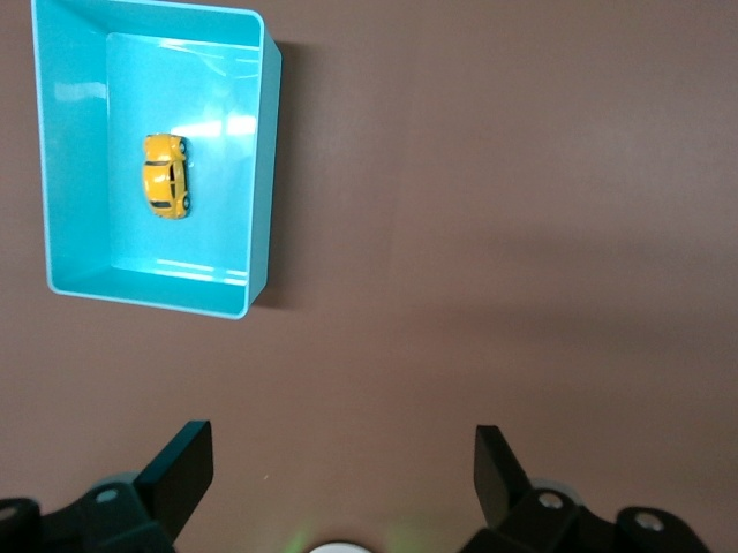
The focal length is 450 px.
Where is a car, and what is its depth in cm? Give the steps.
Location: (165, 166)
Opposite edges: (162, 133), (168, 218)
Apparent size = √((168 − 162)² + (218 − 133)²) = 85 px
Actual size ≈ 10.5 cm
Depth = focal length × actual size / apparent size = 450 × 10.5 / 85 = 55.6 cm
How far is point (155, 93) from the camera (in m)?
0.561
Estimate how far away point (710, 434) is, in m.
0.606
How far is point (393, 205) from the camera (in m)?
0.569
